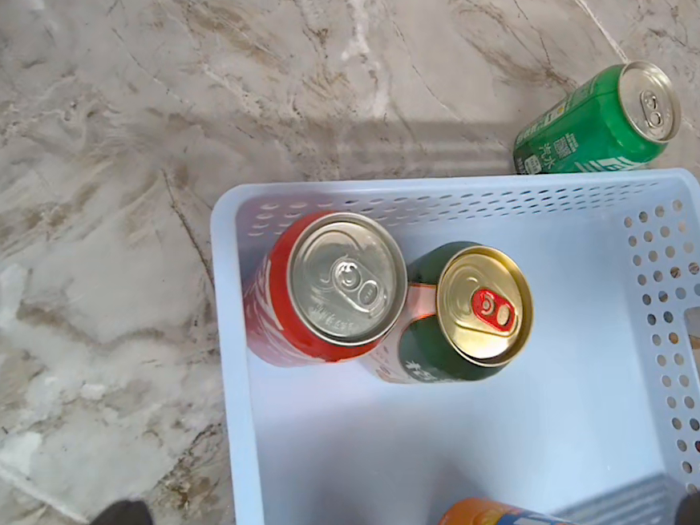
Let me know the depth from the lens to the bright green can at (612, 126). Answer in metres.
0.340 metres
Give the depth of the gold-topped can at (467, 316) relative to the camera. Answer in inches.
9.9 inches
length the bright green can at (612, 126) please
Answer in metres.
0.109 metres
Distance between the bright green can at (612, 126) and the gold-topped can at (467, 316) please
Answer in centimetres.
16.5 centimetres
